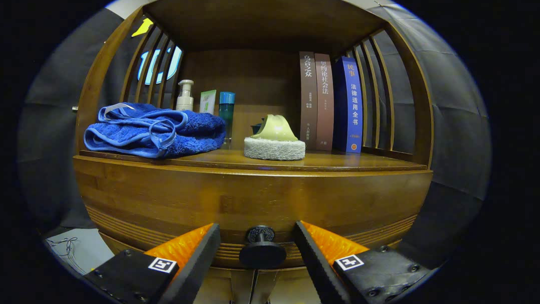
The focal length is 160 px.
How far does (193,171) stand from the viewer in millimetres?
121

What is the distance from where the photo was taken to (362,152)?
1.177ft

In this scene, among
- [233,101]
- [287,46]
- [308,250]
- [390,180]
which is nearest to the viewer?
[308,250]

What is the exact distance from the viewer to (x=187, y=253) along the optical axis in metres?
0.079

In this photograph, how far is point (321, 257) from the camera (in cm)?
7.9

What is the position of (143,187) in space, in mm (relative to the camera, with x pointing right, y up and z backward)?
(-116, -37, -116)

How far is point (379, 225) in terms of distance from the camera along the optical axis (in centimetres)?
15.1

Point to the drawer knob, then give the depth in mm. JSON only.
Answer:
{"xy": [261, 248], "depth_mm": 100}

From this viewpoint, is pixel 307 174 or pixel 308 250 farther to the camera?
pixel 307 174

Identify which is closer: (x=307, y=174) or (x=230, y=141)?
(x=307, y=174)

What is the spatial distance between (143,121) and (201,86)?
37.0 cm

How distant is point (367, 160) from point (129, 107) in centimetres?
32.5

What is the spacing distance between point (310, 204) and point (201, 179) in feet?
0.314

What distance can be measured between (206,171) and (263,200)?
54 millimetres

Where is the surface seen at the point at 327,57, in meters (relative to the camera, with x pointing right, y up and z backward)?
(0.144, 0.261, -0.316)

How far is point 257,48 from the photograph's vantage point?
44.6 cm

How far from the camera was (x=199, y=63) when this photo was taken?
0.431 meters

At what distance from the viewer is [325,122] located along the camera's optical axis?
0.335 metres
